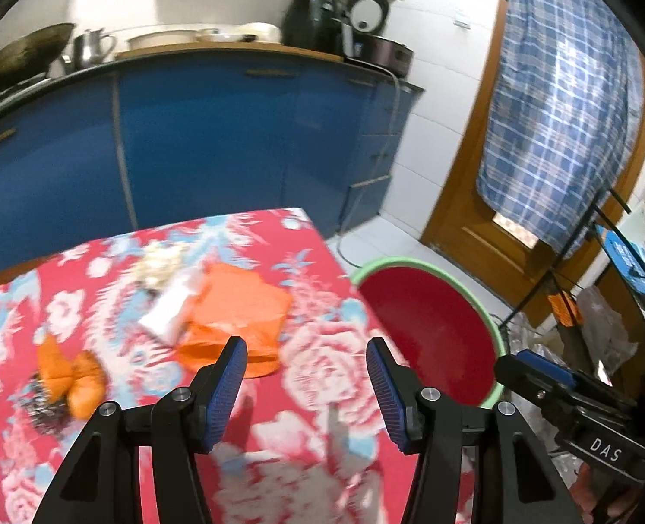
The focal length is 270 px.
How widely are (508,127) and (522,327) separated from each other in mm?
858

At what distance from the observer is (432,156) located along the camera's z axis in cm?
118.1

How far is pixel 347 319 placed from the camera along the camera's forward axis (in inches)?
10.25

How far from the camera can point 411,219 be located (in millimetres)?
1421

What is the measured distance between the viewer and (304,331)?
24.2 centimetres

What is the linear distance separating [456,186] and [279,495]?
1341mm

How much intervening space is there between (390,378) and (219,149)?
628mm

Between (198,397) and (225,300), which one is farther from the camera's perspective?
(225,300)

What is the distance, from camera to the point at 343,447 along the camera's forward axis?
16.6cm

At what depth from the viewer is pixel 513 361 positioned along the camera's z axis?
0.399ft

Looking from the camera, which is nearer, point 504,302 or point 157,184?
point 157,184

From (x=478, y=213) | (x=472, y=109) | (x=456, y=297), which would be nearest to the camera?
(x=456, y=297)

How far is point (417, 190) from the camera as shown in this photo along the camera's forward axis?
1.323 metres

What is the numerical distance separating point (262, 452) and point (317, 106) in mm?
821

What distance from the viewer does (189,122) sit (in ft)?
1.515

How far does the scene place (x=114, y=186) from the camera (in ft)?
1.330

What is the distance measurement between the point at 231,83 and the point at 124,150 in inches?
10.74

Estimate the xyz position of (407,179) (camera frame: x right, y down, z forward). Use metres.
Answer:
(0.455, -0.441, 1.333)

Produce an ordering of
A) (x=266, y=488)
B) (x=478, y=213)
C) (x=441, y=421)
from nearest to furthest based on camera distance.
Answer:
(x=441, y=421)
(x=266, y=488)
(x=478, y=213)

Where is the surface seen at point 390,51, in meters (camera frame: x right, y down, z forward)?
(0.286, -0.852, 0.806)

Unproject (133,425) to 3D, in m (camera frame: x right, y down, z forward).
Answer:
(-0.059, 0.051, 0.056)

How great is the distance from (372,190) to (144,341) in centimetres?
124.8

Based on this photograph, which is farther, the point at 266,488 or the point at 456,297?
the point at 456,297
